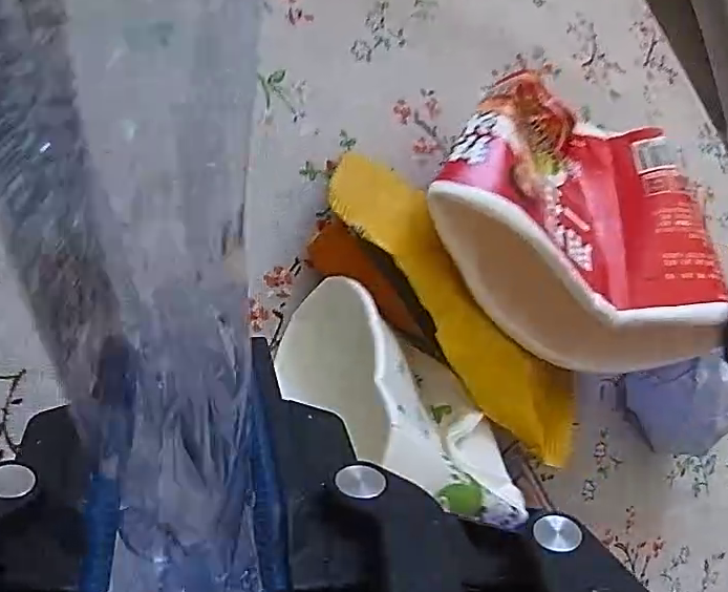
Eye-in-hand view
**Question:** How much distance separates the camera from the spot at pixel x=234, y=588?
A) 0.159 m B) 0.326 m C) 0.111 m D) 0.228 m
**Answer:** C

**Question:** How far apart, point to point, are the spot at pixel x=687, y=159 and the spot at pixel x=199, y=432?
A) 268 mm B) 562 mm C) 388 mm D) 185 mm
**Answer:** C

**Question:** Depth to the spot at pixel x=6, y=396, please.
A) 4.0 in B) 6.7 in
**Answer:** B

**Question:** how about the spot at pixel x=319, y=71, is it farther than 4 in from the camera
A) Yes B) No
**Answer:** A

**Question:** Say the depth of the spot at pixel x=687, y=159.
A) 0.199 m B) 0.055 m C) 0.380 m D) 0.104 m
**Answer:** C

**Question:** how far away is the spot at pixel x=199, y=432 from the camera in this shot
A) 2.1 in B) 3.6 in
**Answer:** B

